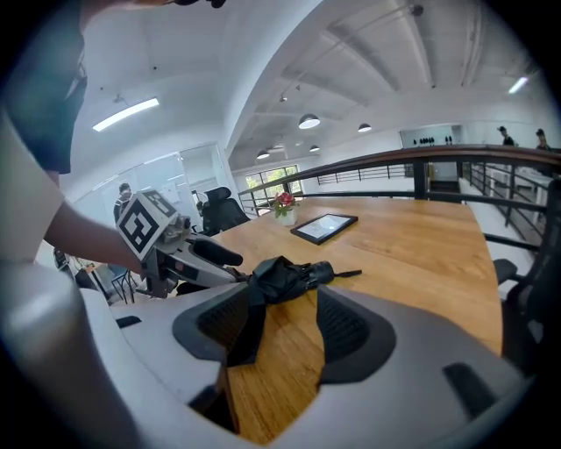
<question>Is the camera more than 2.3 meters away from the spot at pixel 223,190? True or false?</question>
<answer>false</answer>
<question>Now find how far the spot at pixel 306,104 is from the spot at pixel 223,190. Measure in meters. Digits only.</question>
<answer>4.43</answer>
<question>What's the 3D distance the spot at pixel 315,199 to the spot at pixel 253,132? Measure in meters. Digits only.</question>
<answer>5.45</answer>
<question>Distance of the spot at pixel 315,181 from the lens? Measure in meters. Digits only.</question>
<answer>7.55</answer>
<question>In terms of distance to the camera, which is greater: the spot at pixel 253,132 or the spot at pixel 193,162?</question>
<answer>spot at pixel 253,132</answer>
